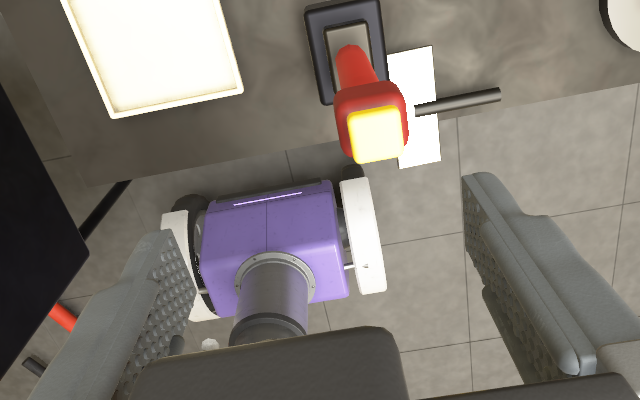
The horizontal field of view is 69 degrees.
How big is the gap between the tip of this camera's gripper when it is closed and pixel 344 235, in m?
1.09

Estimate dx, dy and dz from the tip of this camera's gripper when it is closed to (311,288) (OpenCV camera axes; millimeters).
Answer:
(-21, 203, 980)

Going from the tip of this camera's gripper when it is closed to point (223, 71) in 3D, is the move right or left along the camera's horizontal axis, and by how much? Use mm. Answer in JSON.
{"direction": "left", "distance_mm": 97}

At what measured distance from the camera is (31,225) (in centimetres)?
79.8

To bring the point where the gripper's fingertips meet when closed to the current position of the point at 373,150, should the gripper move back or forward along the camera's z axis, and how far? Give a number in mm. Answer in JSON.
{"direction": "forward", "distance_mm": 91}

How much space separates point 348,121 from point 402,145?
32mm

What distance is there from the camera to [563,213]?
1.49 m

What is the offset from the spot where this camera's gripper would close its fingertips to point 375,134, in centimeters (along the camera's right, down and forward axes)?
(2.9, -4.7, 8.7)

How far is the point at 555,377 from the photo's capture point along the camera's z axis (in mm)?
95

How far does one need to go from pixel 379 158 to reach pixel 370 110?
0.03 metres

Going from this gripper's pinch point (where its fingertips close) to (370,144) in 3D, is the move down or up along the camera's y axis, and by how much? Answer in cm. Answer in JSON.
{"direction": "up", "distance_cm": 4.2}

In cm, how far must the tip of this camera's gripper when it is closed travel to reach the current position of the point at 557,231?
7.3

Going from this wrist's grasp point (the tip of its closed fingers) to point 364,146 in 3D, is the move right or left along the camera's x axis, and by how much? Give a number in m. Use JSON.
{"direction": "right", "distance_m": 0.023}

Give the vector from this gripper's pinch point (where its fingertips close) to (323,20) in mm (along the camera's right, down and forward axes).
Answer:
(3, -173, 259)

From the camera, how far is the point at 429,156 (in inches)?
20.68

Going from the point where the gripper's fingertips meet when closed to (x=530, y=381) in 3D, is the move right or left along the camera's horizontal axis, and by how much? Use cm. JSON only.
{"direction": "right", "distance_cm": 4.7}

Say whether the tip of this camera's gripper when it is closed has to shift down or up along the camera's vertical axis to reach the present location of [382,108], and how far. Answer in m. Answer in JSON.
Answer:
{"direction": "up", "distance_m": 0.060}

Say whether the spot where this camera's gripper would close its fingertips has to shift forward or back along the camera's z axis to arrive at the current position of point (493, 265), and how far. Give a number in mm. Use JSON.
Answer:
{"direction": "back", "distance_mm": 32}

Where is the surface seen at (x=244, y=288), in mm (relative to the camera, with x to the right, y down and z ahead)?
(-169, 198, 1046)

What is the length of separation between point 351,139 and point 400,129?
26 mm
